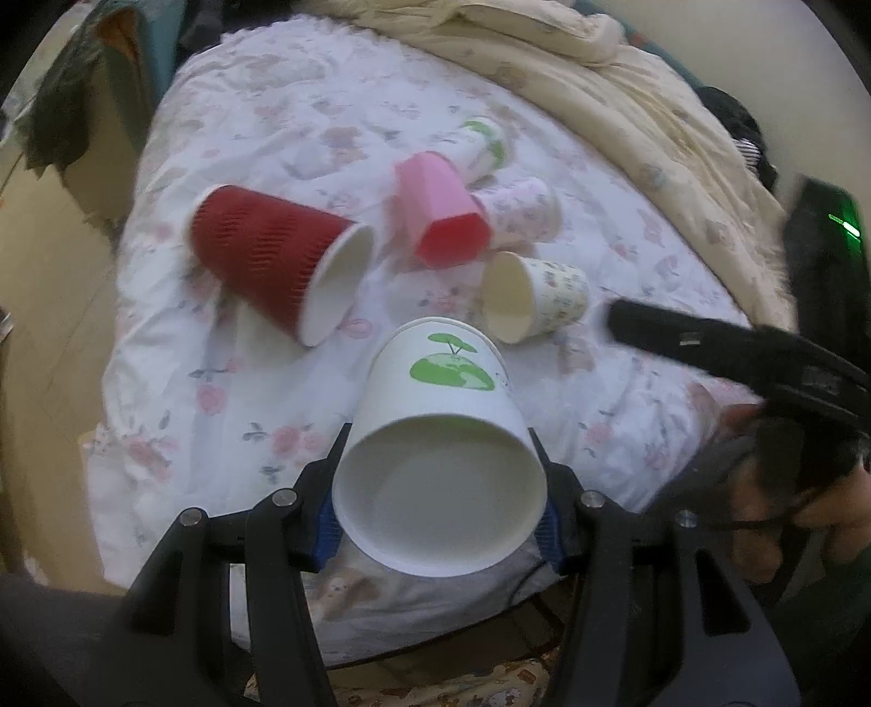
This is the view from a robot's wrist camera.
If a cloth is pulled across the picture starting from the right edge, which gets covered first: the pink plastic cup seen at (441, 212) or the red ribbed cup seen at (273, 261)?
The pink plastic cup
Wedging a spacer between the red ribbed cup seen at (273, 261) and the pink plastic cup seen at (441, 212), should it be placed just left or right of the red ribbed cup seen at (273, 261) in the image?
Right
